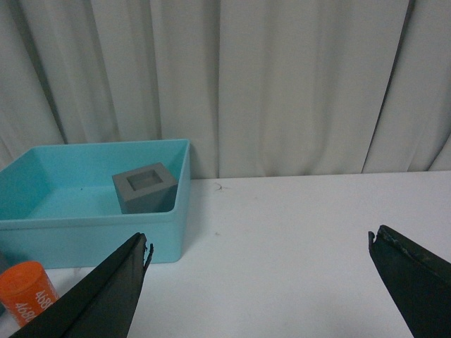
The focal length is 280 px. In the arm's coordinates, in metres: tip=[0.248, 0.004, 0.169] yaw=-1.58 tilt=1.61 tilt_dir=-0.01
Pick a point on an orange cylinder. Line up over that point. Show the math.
Orange cylinder: pixel (27, 290)
Going straight down, the gripper lands: below the image
Error right in the image: about -0.228 m
Error up in the image: about 0.127 m
Image right, in the arm's axes = (cos(yaw), sin(yaw)) = (cos(-1.58), sin(-1.58)) = (-0.009, -1.000)
Image up, in the arm's axes = (-sin(yaw), cos(yaw)) = (1.000, -0.009)
Move = error right * image right + error up * image up = -0.228 * (-0.009, -1.000) + 0.127 * (1.000, -0.009) = (0.129, 0.227) m
New position = tip + move = (0.248, 0.004) + (0.129, 0.227) = (0.377, 0.231) m
Length of the move = sqrt(0.129^2 + 0.227^2) = 0.261 m
Lined up before the move (within 0.02 m)? 0.261 >= 0.02, so no
